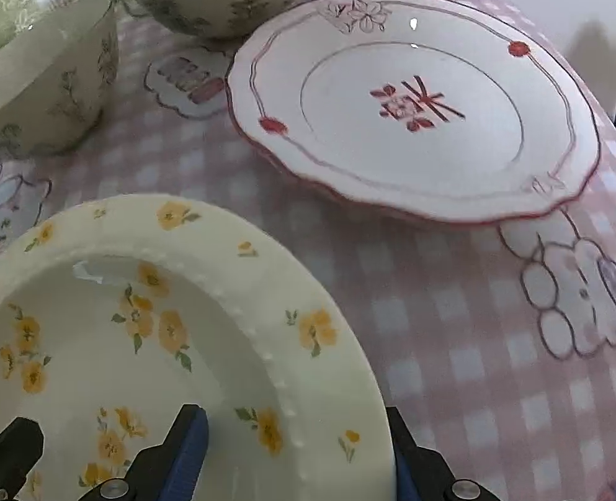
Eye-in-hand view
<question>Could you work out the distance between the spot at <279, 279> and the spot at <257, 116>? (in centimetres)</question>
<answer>Close to 7.6 centimetres.</answer>
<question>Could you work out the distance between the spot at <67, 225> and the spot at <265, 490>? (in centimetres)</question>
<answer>Close to 12.1 centimetres.</answer>
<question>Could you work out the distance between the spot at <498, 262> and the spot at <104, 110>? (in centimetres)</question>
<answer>Close to 24.4 centimetres.</answer>
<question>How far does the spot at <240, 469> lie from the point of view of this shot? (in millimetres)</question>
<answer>98 millimetres.</answer>
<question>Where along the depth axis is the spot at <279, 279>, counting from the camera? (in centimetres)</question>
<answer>Somewhere near 10.9 centimetres.</answer>
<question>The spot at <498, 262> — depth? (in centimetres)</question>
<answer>Around 14.3 centimetres.</answer>
